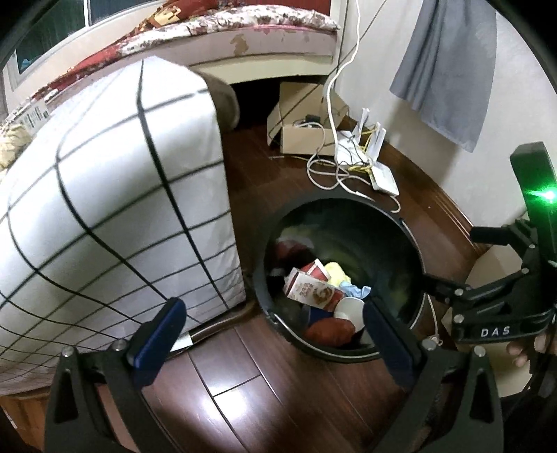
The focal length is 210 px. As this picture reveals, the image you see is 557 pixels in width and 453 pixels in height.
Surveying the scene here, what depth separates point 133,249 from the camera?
10.5 cm

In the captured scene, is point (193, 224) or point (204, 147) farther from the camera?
point (193, 224)

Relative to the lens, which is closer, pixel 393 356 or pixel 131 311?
pixel 393 356

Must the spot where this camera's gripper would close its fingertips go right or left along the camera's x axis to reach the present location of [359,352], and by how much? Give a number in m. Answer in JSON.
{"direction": "right", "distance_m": 0.093}

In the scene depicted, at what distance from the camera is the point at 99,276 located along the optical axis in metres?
0.10

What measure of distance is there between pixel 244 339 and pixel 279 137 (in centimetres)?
73.4

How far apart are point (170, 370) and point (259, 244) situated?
14.07 inches

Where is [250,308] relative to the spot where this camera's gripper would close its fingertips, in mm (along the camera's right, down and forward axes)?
(-39, 91, 233)

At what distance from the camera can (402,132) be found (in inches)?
24.85

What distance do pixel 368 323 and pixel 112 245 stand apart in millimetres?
142

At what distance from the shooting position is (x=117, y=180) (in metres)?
0.07

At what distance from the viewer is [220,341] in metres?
0.40

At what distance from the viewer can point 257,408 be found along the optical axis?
1.071 feet

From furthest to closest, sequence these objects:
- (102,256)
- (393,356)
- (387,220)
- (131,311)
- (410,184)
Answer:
(410,184), (387,220), (131,311), (102,256), (393,356)

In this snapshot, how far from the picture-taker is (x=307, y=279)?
0.36m

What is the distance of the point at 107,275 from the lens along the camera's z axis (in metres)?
0.10

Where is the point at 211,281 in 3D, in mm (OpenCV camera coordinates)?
(-55, 40, 184)

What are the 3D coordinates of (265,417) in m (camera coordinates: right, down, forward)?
(-0.013, 0.362, 0.315)

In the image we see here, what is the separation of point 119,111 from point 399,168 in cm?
88.9

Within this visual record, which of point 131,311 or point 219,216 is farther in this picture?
point 131,311

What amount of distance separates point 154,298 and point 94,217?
0.343 feet

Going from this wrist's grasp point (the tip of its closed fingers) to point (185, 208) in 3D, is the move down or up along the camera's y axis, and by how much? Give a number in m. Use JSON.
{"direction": "up", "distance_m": 0.050}

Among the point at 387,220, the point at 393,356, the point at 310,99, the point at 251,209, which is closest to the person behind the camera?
the point at 393,356

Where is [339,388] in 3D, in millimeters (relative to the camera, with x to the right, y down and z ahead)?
(141, 316, 350)

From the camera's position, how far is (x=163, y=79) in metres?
0.08

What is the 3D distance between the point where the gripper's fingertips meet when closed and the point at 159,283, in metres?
0.09

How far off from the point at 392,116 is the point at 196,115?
0.86 meters
